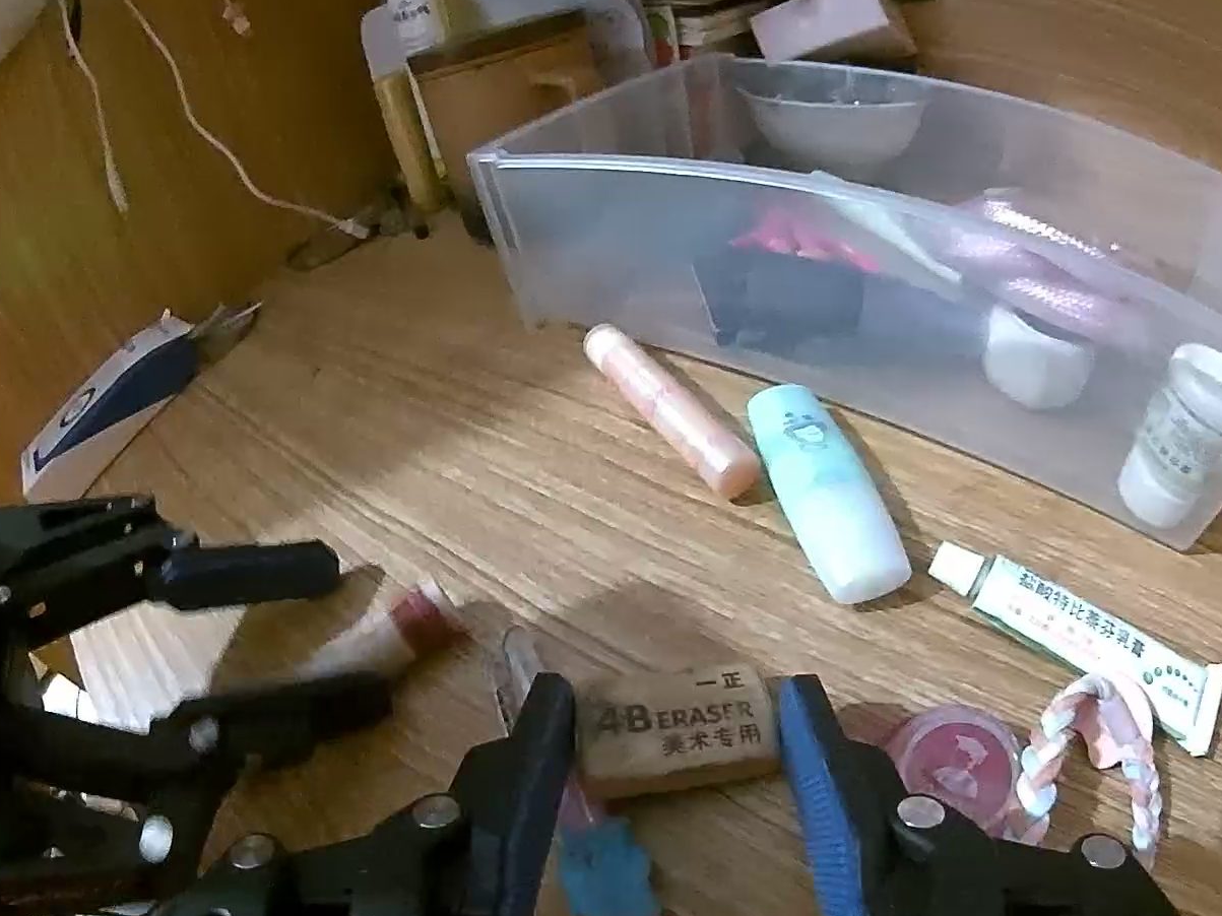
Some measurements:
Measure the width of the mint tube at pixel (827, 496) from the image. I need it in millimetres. 25 millimetres
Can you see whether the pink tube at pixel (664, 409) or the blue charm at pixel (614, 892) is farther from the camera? the pink tube
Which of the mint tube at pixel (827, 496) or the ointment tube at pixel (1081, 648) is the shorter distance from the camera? the ointment tube
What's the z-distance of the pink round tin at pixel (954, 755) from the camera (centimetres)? 10.7 centimetres
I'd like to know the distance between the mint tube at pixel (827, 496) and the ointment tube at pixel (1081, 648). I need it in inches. 2.8 inches
